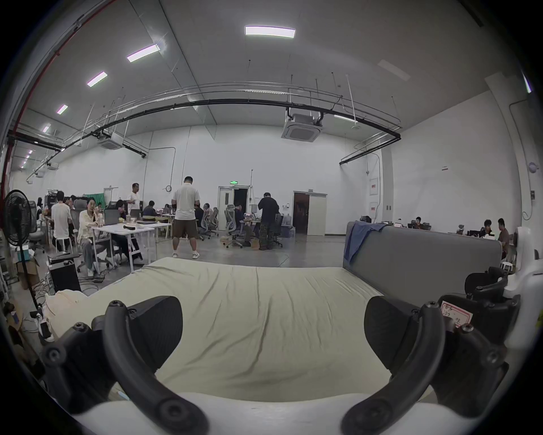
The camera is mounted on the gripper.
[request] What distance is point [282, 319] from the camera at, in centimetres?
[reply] About 75.2 centimetres.
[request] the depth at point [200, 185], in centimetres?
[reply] About 707.8 centimetres.
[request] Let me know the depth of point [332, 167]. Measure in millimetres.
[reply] About 7544 millimetres.
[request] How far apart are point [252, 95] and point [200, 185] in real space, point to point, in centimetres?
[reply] About 462.5 centimetres.
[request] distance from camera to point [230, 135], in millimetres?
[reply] About 7089 millimetres.
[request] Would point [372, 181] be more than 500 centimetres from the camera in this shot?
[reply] Yes.
